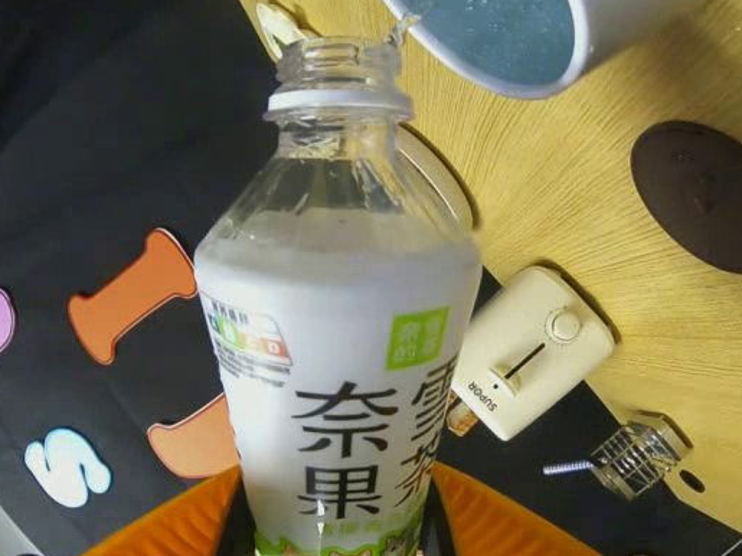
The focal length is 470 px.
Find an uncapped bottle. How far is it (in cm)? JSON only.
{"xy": [339, 340], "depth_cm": 7.9}
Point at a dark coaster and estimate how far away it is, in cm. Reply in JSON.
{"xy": [712, 195], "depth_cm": 18.1}
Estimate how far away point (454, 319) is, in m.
0.09
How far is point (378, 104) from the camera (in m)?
0.09
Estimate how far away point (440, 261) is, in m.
0.08
